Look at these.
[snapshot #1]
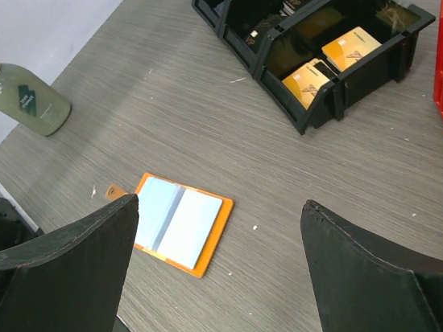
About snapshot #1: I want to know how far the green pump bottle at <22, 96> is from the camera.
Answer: 53.5 cm
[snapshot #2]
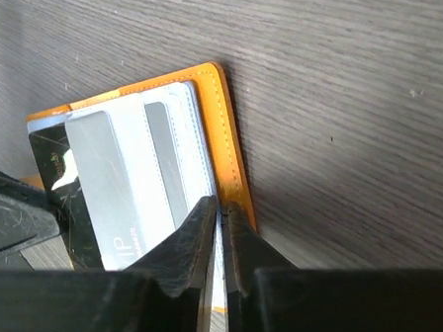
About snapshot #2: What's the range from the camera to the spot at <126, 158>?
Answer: 16.7 cm
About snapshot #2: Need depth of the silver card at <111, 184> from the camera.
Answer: 17.6 cm
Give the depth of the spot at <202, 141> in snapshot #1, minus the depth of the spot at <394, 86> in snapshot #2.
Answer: 36.7 cm
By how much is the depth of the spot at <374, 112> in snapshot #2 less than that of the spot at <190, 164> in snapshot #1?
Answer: 35.0 cm
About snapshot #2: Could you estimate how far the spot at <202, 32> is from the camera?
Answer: 14.7 cm
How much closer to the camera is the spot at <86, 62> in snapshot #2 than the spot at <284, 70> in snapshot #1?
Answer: 24.0 cm
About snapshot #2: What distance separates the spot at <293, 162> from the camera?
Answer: 13.1 cm
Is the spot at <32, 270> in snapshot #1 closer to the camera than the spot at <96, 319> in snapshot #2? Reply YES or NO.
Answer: NO
